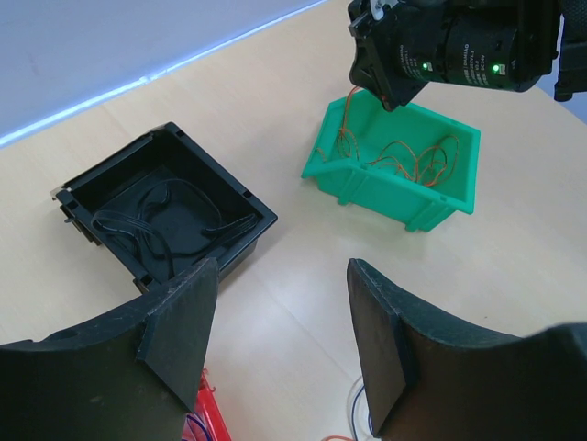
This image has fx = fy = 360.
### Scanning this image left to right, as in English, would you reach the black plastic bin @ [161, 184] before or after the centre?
Before

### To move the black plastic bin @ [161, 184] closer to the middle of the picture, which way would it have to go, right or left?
Right

